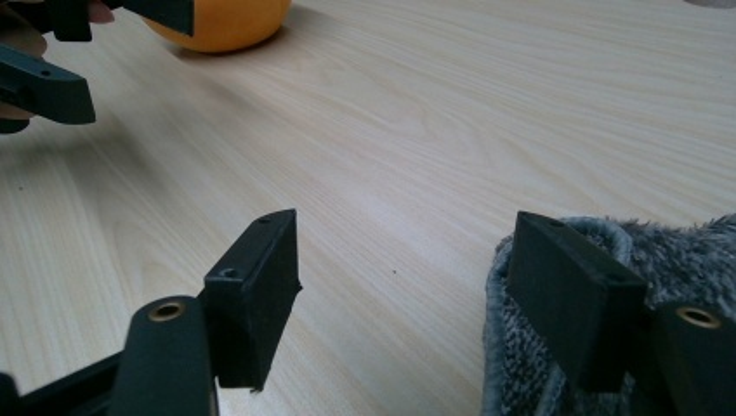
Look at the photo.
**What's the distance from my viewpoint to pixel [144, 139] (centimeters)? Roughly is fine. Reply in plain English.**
The range from the camera to pixel [144, 139] is 26 cm.

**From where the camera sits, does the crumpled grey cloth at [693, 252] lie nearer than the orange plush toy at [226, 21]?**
Yes

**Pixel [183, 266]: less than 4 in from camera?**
No

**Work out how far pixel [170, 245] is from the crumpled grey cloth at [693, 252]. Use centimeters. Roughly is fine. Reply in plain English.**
A straight line from pixel [170, 245] to the crumpled grey cloth at [693, 252] would be 22 cm long.

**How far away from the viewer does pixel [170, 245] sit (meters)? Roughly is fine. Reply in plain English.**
The distance between the lens and pixel [170, 245] is 0.19 m.

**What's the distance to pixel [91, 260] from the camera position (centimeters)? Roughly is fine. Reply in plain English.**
In camera coordinates, pixel [91, 260] has a depth of 19 cm.

